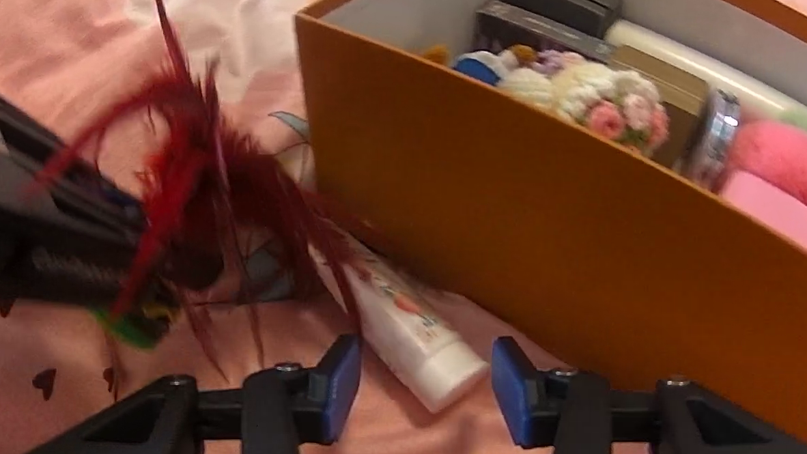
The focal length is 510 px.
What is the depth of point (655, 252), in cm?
14.8
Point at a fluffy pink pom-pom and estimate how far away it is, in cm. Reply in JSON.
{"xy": [779, 153], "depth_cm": 21.5}
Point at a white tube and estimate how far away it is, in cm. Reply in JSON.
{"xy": [403, 332], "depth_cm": 19.0}
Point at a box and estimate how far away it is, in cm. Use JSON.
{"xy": [627, 270], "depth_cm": 16.0}
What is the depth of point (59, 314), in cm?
17.8
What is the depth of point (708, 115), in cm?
24.6
